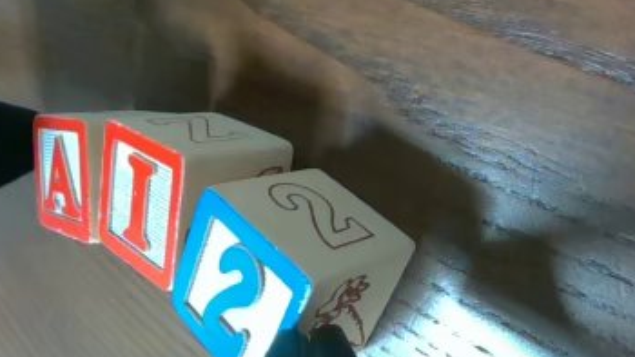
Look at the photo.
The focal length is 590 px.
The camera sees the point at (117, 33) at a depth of 17 centimetres.
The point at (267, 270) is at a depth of 10 centimetres.
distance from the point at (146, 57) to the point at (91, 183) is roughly 5 centimetres
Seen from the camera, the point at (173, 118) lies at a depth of 13 centimetres.
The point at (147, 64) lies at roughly 17 centimetres from the camera.
